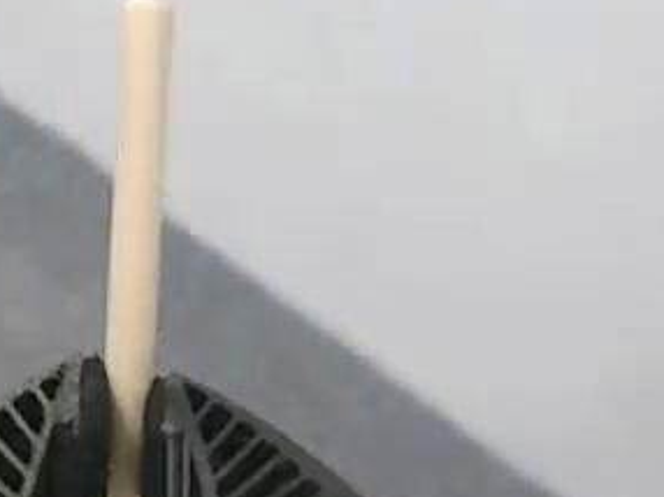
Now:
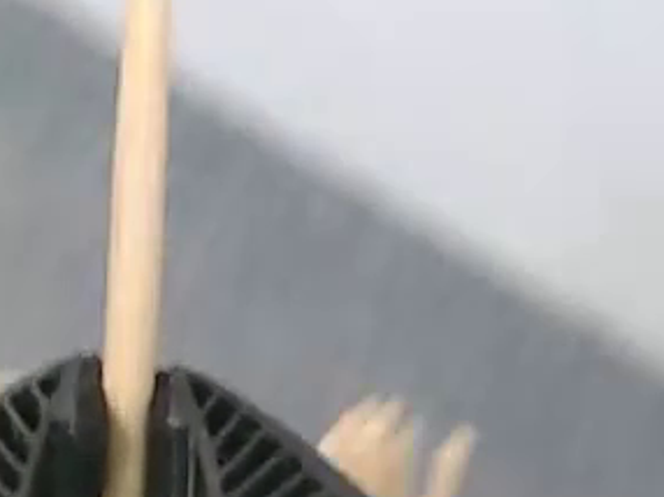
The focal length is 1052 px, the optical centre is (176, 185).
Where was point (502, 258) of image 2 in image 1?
[476, 422]
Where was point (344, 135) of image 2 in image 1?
[337, 295]
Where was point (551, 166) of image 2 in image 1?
[524, 335]
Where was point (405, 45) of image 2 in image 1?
[399, 214]
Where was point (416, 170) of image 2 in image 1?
[401, 332]
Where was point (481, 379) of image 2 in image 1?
out of view
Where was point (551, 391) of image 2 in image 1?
out of view
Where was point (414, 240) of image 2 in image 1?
[396, 396]
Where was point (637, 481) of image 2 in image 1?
out of view
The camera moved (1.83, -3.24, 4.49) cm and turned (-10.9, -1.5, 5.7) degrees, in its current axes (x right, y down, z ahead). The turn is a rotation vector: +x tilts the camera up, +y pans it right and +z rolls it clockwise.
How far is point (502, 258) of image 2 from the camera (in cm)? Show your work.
Same point in image 1: (476, 422)
Lens distortion: small
With the camera's turn undone = (476, 422) rotated by (10.9, 1.5, -5.7) degrees = (511, 188)
Shift in y = 188 - 258 = -70 px
Pixels from centre = 188 - 185 = 3 px
Depth = (focal length * move down - pixels from centre * move ahead) / shift = (1052 * (-3.24) - 3 * 4.49) / (-70) = (-3408.48 - 13.47) / (-70) = -3421.95 / (-70) = 48.9 cm
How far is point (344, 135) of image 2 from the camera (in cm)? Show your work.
Same point in image 1: (337, 295)
Lens distortion: small
With the camera's turn undone = (337, 295) rotated by (10.9, 1.5, -5.7) degrees = (365, 77)
Shift in y = 77 - 135 = -58 px
Pixels from centre = 77 - 185 = -108 px
Depth = (focal length * move down - pixels from centre * move ahead) / shift = (1052 * (-3.24) - (-108) * 4.49) / (-58) = (-3408.48 - (-484.92)) / (-58) = -2923.56 / (-58) = 50.4 cm
